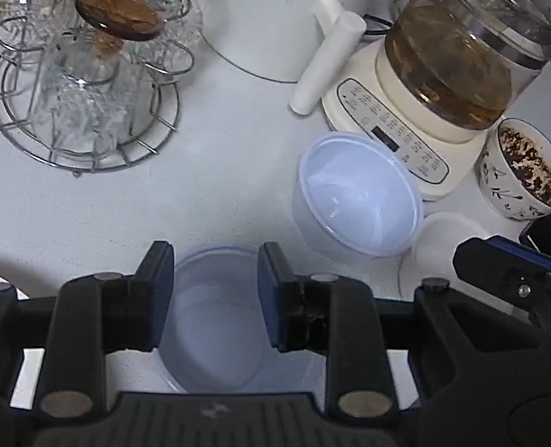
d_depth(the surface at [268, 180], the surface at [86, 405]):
38.3 centimeters
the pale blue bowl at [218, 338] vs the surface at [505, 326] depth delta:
26.8 centimeters
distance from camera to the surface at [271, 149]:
46.6 centimeters
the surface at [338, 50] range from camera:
40.4 centimeters
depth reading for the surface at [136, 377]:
31.9 centimeters
